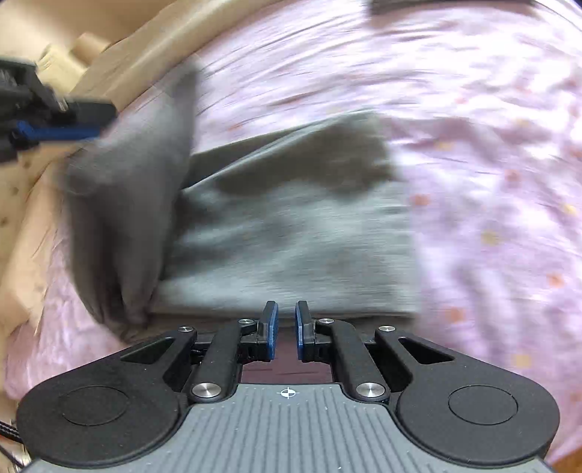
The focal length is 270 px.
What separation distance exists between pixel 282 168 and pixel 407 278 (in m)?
0.115

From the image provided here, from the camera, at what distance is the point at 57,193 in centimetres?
69.1

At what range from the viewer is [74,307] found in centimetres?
37.7

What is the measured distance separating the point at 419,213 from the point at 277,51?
338 mm

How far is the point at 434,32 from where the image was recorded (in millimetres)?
234

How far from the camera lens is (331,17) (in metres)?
0.337

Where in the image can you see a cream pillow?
[27,231]

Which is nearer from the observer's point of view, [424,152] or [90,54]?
[424,152]

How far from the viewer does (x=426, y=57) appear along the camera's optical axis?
225 millimetres

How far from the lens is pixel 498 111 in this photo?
0.167 metres

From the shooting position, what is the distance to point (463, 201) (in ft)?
0.533

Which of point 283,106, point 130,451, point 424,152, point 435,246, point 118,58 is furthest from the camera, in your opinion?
point 118,58

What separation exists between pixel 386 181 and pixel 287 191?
2.78 inches

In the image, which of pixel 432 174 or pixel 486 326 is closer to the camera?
pixel 486 326

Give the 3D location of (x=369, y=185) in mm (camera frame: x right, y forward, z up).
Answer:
(52, 178, 34)

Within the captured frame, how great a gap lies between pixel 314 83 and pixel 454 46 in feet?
0.569

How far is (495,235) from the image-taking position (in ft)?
0.475

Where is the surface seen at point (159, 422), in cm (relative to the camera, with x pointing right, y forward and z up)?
(-2.6, 4.2, -3.7)
